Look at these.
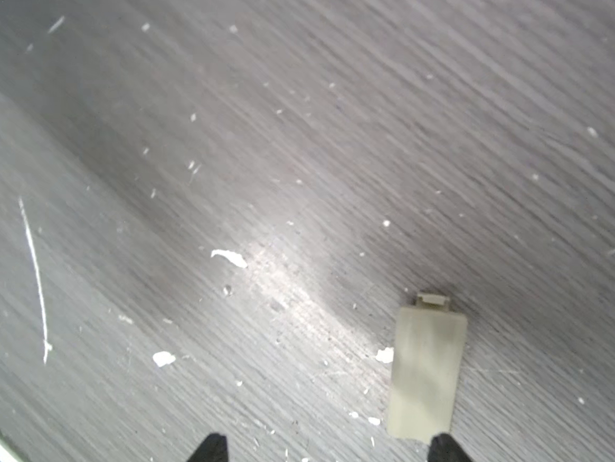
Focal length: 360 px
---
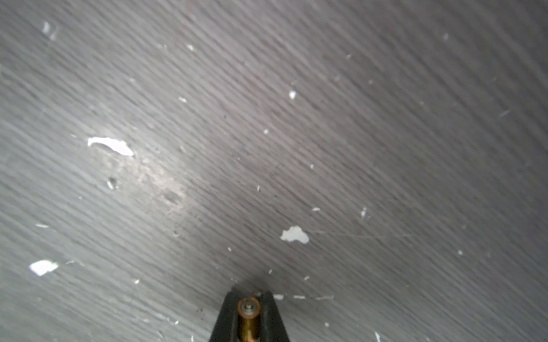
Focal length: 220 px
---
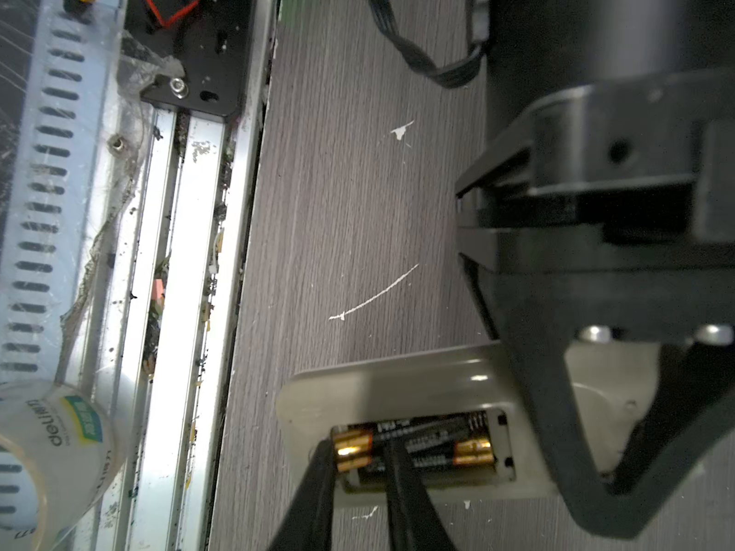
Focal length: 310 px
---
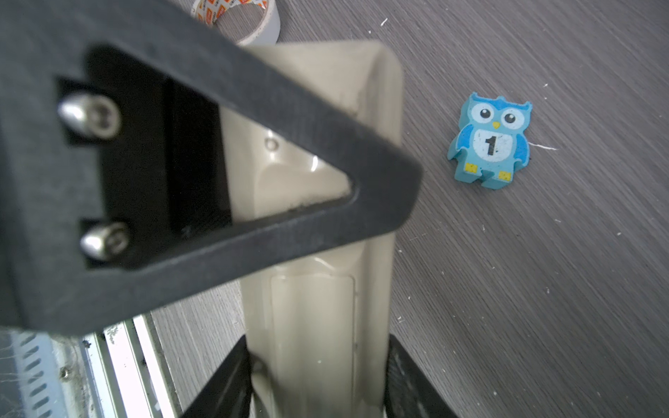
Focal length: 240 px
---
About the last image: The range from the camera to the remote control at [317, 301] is 0.063 metres.
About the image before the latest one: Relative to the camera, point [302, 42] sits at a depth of 0.227 metres.
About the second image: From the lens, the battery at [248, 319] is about 0.082 metres away.
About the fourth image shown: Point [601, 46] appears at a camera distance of 0.236 metres.
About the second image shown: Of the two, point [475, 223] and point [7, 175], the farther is point [475, 223].
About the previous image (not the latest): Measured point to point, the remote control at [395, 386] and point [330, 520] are 0.038 metres apart.
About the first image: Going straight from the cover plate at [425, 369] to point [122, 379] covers 0.145 metres.
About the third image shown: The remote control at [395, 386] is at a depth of 0.099 metres.
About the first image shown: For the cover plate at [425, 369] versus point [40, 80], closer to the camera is the cover plate at [425, 369].
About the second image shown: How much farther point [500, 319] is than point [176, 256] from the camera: 0.024 metres.
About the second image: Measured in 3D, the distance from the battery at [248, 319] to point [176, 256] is 0.037 metres.
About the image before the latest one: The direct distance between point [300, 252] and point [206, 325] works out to 0.078 metres.
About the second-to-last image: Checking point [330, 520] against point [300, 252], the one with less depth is point [330, 520].
